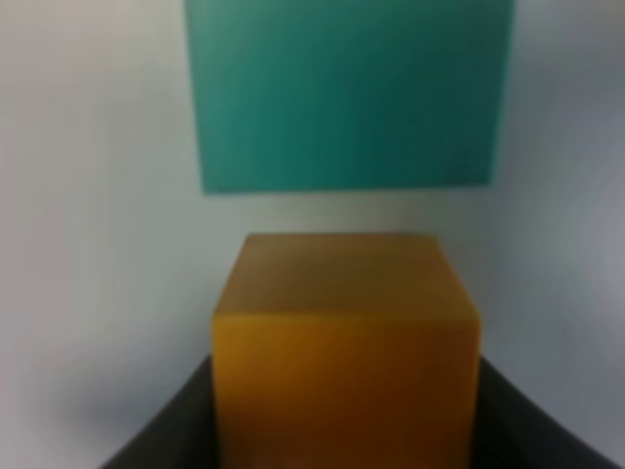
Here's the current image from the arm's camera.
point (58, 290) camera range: 12.8 cm.
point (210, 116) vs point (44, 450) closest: Point (44, 450).
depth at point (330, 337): 9.0 cm.
